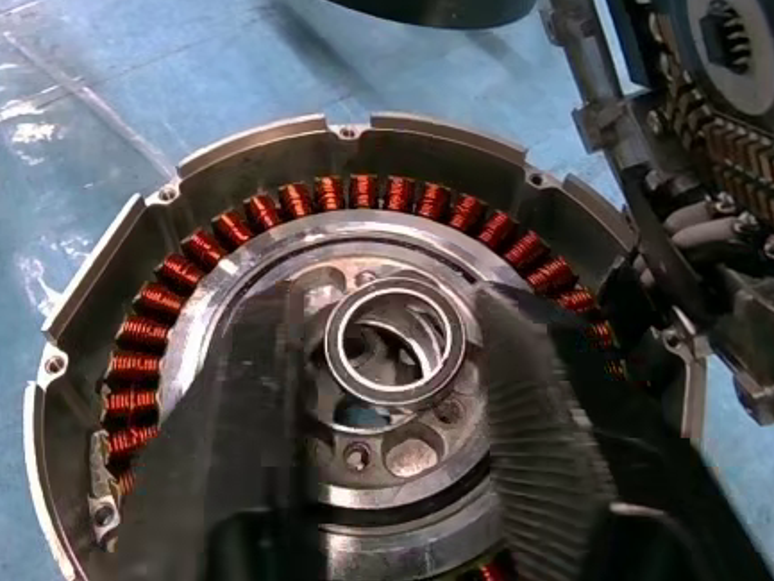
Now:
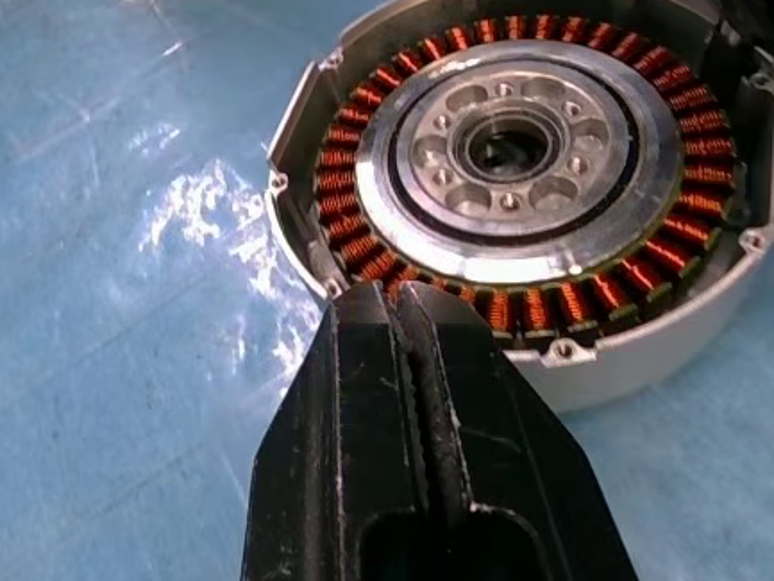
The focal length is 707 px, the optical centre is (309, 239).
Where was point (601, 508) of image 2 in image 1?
on the gripper
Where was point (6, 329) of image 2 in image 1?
out of view
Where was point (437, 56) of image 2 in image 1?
[298, 212]
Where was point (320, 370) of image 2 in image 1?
on the gripper
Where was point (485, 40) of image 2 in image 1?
[359, 203]
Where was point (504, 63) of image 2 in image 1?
[377, 244]
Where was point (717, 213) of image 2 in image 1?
hidden
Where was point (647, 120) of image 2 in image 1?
hidden
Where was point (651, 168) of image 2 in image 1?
hidden
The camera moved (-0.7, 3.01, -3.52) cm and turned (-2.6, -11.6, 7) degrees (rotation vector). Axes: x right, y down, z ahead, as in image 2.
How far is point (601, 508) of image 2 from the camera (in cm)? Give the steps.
Match in image 1: it moves with the camera, so can't triangulate
Depth ≈ 6.1 cm
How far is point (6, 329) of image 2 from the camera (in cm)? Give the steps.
Match in image 1: out of view, so can't triangulate
Depth ≈ 18.7 cm
